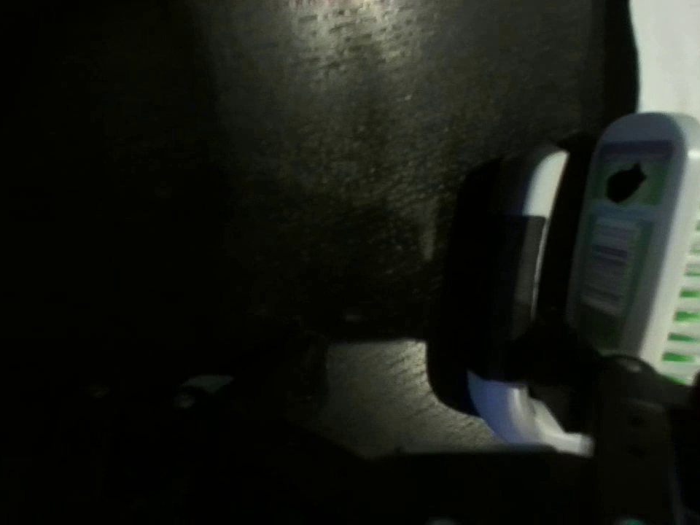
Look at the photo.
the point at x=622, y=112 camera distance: 18 cm
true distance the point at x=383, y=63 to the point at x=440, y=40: 2 cm
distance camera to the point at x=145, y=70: 12 cm
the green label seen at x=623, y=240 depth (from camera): 15 cm
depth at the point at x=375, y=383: 16 cm
